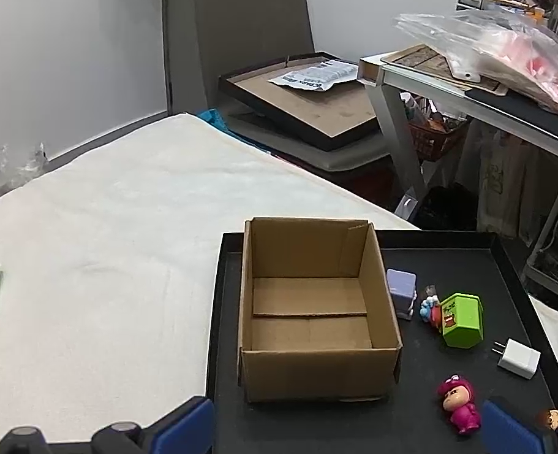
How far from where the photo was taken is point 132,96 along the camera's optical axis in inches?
71.75

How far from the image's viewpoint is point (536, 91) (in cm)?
55.0

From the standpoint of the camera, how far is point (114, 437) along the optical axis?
8.6 centimetres

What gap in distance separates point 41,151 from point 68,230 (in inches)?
41.68

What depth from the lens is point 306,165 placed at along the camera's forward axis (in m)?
0.884

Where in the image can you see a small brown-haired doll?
(552, 418)

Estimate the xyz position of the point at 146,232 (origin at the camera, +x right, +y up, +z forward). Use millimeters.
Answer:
(-201, -5, 673)

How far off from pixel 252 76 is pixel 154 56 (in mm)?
943

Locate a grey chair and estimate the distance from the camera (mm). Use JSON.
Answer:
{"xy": [256, 26], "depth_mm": 1118}

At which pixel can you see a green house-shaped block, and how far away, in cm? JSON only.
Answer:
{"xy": [461, 319], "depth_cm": 47.4}

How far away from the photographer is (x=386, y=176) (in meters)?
1.076

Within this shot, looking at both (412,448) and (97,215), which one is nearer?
(412,448)

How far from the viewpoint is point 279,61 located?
113.7cm

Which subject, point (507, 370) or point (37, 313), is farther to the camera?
point (37, 313)

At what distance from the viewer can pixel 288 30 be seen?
119.2 centimetres

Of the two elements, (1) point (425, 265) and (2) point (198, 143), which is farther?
(2) point (198, 143)

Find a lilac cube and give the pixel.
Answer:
(402,291)

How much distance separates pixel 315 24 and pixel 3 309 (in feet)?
3.581

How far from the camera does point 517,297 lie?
0.543 metres

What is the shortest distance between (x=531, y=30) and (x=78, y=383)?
79.3 cm

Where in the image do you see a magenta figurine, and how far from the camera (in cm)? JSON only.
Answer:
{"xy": [458, 403], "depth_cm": 40.8}

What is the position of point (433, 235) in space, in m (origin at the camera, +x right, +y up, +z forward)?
(0.217, -0.009, 0.617)

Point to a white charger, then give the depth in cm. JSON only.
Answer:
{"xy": [518, 358], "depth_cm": 45.5}
